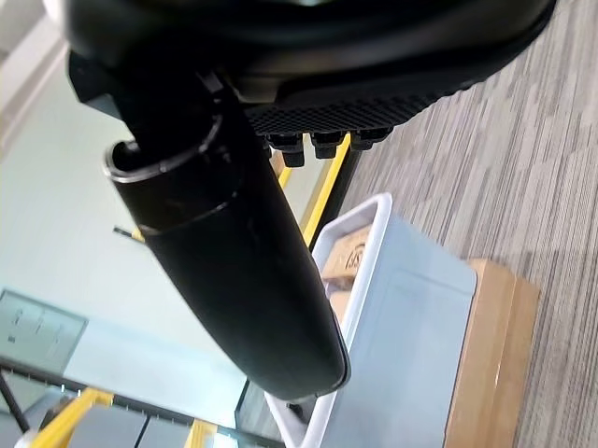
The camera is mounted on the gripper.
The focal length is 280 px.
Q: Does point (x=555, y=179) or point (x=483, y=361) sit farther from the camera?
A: point (x=555, y=179)
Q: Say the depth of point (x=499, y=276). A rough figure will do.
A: 66 cm
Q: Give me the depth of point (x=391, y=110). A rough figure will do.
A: 8 cm
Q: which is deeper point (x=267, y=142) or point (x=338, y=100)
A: point (x=267, y=142)
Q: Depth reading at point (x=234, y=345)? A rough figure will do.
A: 8 cm
